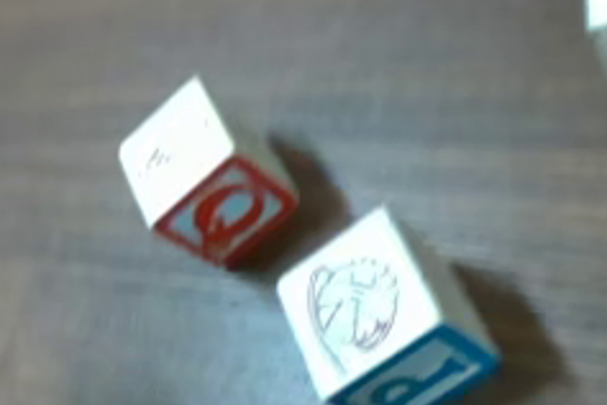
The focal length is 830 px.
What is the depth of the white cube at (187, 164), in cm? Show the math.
Actual size ≈ 4.3 cm
Edge pixels: (144, 121), (262, 239)
Apparent size = √((262 - 144)² + (239 - 121)²) = 167 px
Distance from the camera = focal length × actual size / apparent size = 830 × 4.3 / 167 = 21.4 cm
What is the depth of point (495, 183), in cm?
19.3
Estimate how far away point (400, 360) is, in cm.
15.8
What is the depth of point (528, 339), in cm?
17.5
